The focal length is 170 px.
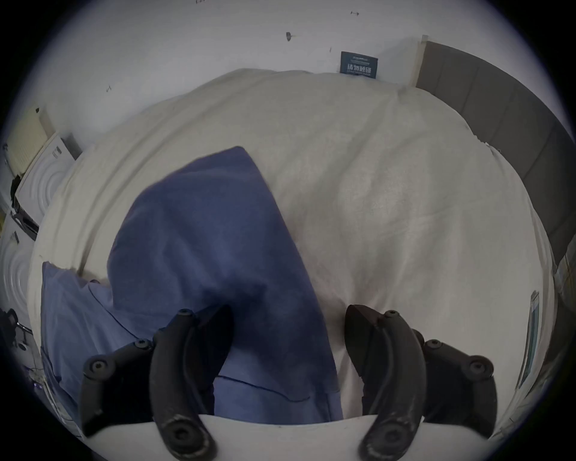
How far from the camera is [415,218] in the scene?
117 mm

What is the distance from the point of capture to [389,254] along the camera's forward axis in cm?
10.6

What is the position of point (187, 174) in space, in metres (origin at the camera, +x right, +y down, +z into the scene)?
(-0.098, -0.055, 0.142)

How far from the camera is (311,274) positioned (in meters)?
0.10

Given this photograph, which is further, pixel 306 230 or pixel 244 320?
pixel 306 230

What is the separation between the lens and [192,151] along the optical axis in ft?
0.59

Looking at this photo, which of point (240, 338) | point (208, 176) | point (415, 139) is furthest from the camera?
point (415, 139)

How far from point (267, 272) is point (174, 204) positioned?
101 millimetres

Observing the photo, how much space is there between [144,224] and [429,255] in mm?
244

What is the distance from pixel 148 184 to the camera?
0.16 metres

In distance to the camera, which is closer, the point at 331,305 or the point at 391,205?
the point at 331,305

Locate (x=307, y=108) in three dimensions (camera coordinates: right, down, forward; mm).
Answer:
(30, -191, 221)

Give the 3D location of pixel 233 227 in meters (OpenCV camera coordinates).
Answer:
(-0.039, -0.002, 0.118)

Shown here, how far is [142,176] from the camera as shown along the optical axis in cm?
16.8

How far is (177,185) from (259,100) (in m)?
0.24

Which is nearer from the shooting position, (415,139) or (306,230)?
(306,230)

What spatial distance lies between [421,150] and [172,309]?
0.31m

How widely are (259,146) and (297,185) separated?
0.246 ft

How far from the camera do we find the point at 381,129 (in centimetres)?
18.1

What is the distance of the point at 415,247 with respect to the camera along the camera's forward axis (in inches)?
4.19

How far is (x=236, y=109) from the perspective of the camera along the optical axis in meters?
0.24

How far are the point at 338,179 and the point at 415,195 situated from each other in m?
0.08

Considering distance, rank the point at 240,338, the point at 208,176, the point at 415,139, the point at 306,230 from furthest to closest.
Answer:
the point at 415,139 > the point at 208,176 > the point at 306,230 > the point at 240,338
